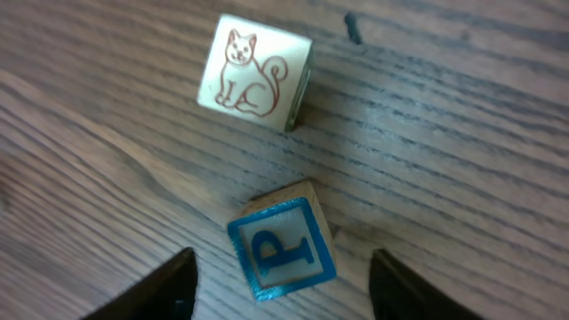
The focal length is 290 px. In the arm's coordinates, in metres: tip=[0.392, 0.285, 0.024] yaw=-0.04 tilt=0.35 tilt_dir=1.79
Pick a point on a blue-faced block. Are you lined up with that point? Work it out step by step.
Blue-faced block: pixel (279, 234)
Where the gripper would land: (281, 264)
Gap right in the picture: about 0.000 m
Gap up in the picture: about 0.011 m
Picture right, in the arm's axes = (cos(yaw), sin(yaw)) = (cos(-0.04), sin(-0.04)) = (0.999, -0.040)
Picture up, in the arm's axes = (-sin(yaw), cos(yaw)) = (0.040, 0.999)
Move = gap right * picture right + gap up * picture up = 0.000 * (0.999, -0.040) + 0.011 * (0.040, 0.999) = (0.000, 0.011) m
Target = tip + move = (0.392, 0.285) + (0.000, 0.011) = (0.392, 0.296) m
Distance to move = sqrt(0.000^2 + 0.011^2) = 0.011 m
Lined up (within 0.02 m)? 0.011 < 0.02, so yes
